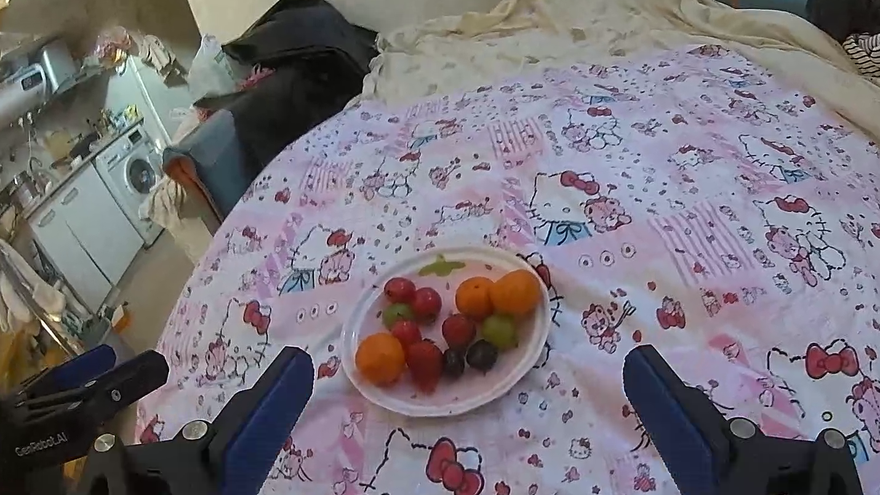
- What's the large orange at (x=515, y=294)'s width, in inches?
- Approx. 1.7 inches
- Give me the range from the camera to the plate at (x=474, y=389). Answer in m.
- Approx. 0.297 metres
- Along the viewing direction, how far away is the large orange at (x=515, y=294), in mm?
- Approx. 322 millimetres
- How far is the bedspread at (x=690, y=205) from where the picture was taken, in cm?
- Approx. 36.1 centimetres
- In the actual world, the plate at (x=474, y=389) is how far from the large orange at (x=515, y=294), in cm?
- Approx. 8.8 centimetres
